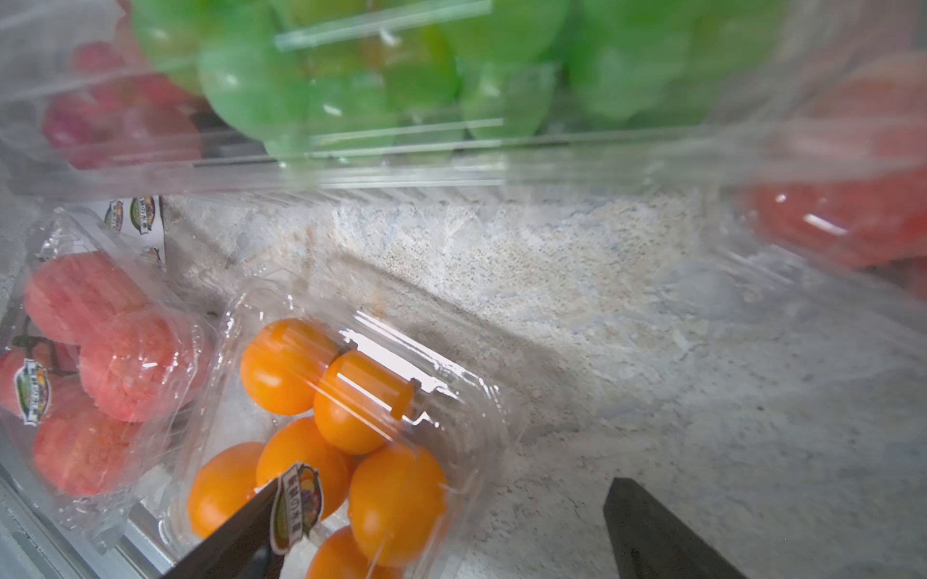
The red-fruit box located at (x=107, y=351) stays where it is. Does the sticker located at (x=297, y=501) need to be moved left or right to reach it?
left
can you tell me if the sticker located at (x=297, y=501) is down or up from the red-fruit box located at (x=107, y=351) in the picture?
down
